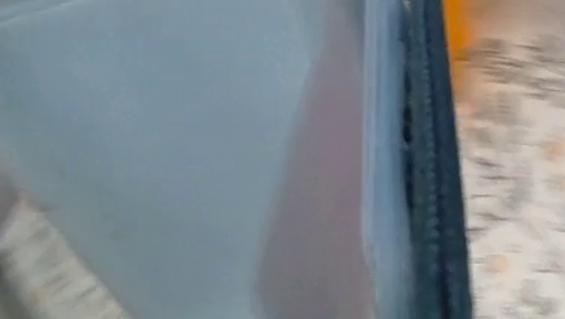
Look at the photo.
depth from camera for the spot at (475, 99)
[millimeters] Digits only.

357

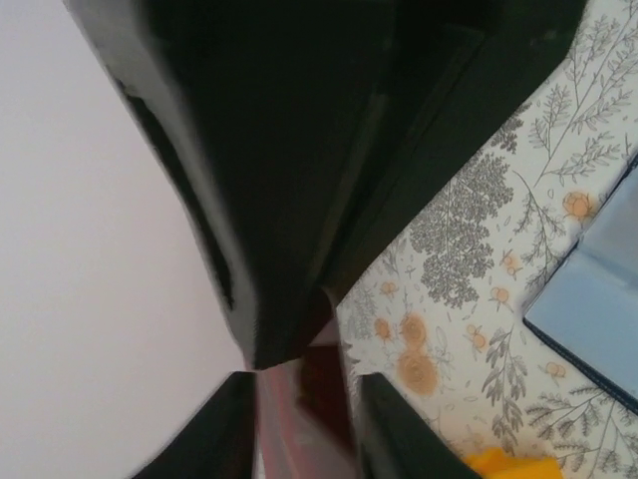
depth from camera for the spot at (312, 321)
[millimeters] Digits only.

77

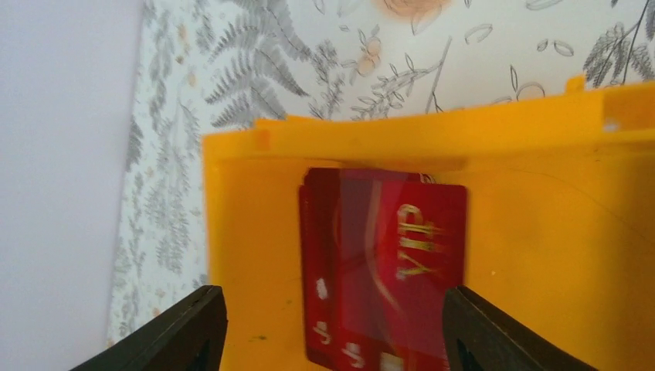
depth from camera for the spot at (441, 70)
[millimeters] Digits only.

149

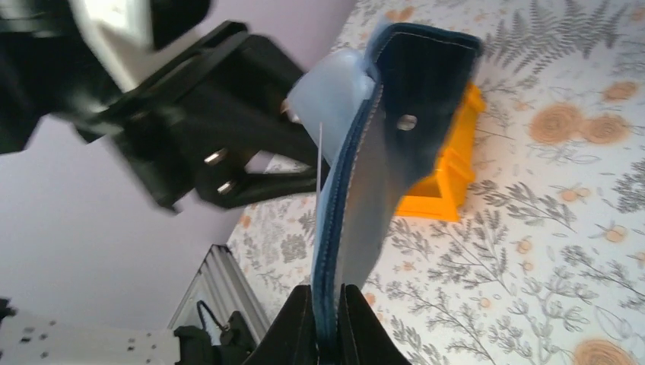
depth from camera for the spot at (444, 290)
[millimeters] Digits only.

359

